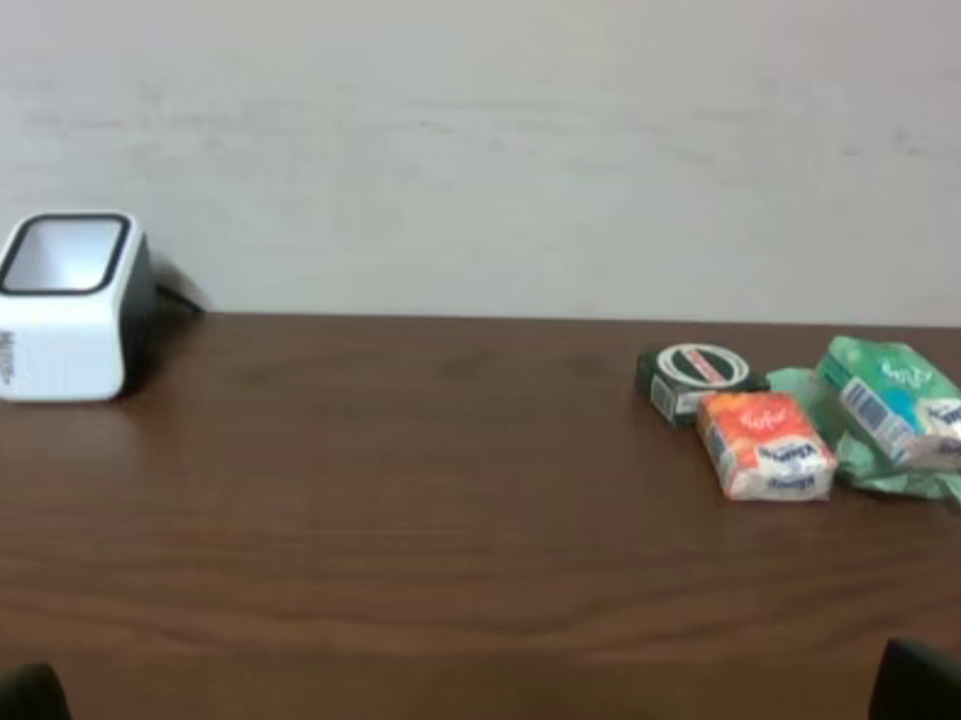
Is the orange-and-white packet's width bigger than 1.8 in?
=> Yes.
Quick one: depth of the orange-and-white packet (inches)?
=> Around 16.0 in.
